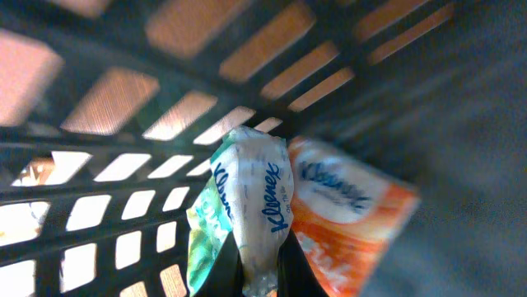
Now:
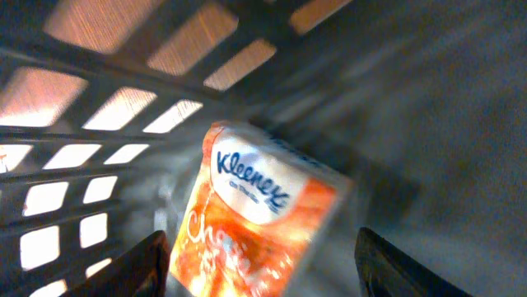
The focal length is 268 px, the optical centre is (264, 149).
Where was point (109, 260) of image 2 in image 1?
[177, 266]
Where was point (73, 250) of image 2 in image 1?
[150, 255]
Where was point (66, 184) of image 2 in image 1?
[154, 193]
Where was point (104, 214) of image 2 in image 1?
[174, 223]
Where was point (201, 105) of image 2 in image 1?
[281, 122]
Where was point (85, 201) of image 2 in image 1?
[164, 209]
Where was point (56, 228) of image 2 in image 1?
[139, 233]
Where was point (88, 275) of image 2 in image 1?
[161, 278]
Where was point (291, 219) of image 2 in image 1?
[372, 218]
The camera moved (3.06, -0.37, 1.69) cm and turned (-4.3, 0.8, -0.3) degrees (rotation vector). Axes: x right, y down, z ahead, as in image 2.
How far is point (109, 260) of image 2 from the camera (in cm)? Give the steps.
Match in image 1: (177, 266)
Lens distortion: small
Without the rotation = (177, 266) rotated by (4.3, -0.8, 0.3) degrees = (175, 243)
Parallax in x = 175 − 109 = 66 px
Pixels from centre = 175 − 264 = -89 px
Depth = (focal length × move right − pixels from centre × move ahead) ÷ parallax = (268 × 3.06 − (-89) × 1.69) ÷ 66 = (820.08 − (-150.41)) ÷ 66 = 970.49 ÷ 66 = 14.7 cm
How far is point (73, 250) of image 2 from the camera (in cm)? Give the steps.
Match in image 1: (150, 255)
Lens distortion: small
Without the rotation = (150, 255) rotated by (4.3, -0.8, 0.3) degrees = (148, 232)
Parallax in x = 148 − 73 = 75 px
Pixels from centre = 148 − 264 = -116 px
Depth = (focal length × move right − pixels from centre × move ahead) ÷ parallax = (268 × 3.06 − (-116) × 1.69) ÷ 75 = (820.08 − (-196.04)) ÷ 75 = 1016.12 ÷ 75 = 13.5 cm
